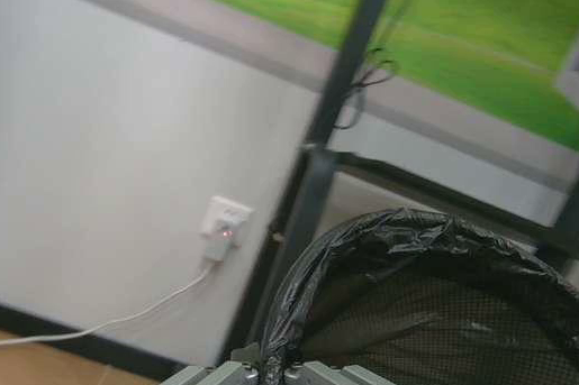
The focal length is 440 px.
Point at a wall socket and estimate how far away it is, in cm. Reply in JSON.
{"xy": [223, 209], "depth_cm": 89.3}
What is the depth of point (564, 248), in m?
0.66
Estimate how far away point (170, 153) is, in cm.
87.3
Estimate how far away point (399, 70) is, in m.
0.85
